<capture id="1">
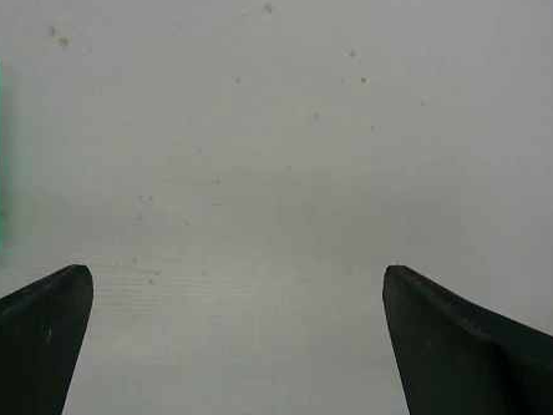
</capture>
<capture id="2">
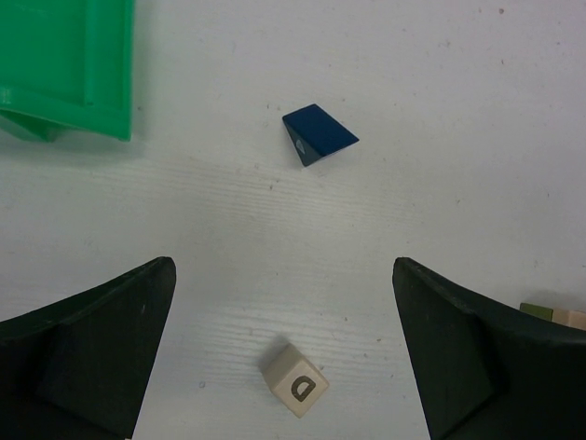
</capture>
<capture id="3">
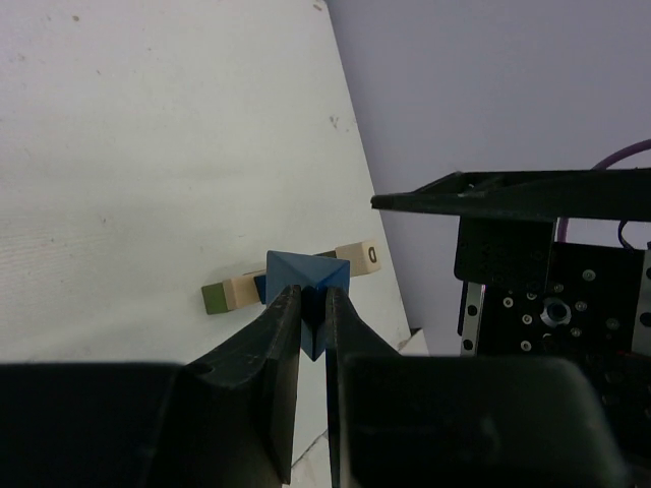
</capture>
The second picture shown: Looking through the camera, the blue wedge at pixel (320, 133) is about 10 inches away.
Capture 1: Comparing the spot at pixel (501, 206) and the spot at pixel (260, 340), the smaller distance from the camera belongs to the spot at pixel (260, 340).
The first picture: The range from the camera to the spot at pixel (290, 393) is 14 inches.
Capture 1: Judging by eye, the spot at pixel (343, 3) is 19 inches from the camera.
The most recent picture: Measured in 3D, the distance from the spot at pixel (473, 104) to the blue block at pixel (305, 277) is 27 inches.
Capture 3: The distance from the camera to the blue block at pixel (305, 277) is 6 inches.
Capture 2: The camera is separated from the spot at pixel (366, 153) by 11 inches.
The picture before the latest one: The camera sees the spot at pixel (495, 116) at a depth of 13 inches.
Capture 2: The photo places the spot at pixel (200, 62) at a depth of 10 inches.
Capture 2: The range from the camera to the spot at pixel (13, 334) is 3 inches.
